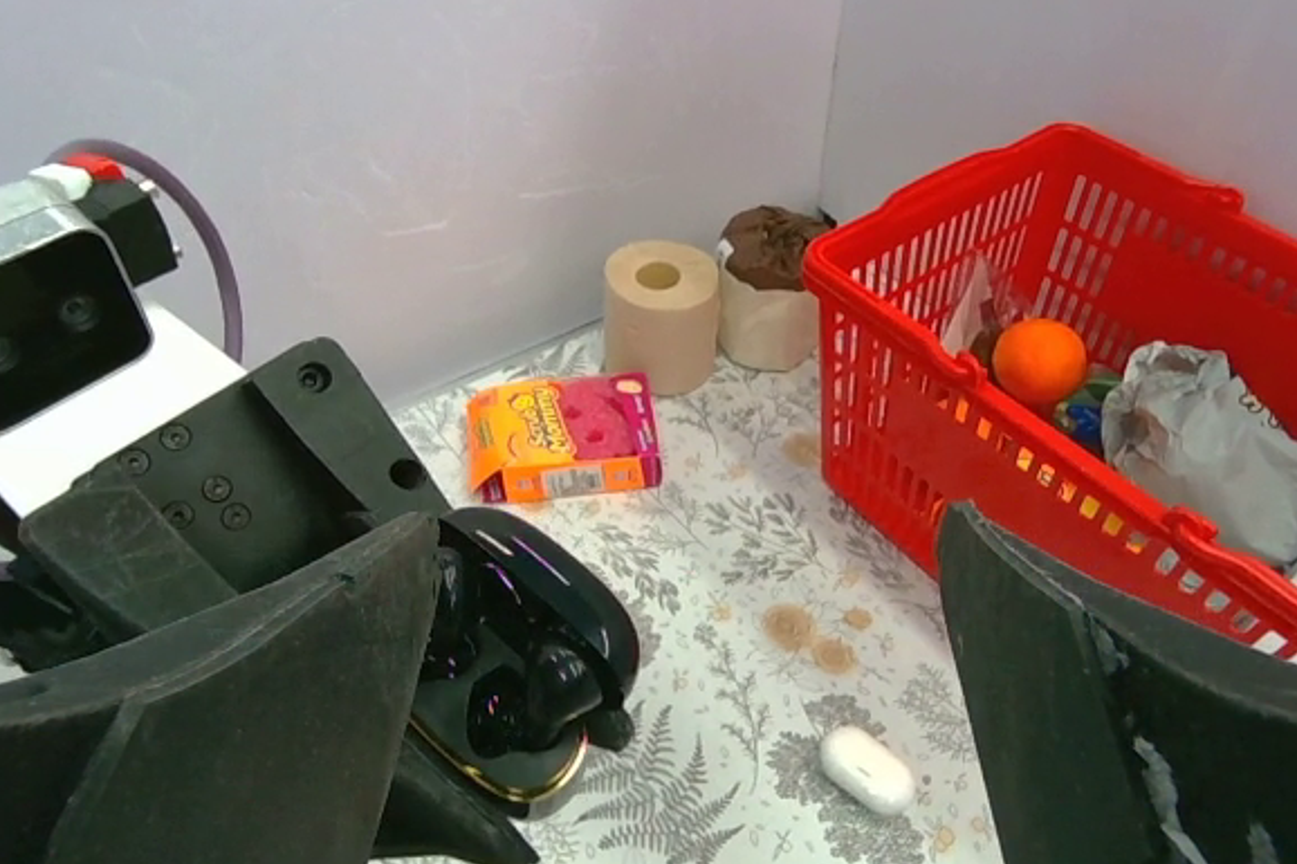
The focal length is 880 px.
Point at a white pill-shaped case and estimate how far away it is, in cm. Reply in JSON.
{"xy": [869, 770], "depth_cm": 57.7}
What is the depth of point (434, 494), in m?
0.21
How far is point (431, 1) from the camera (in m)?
0.66
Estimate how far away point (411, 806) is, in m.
0.17
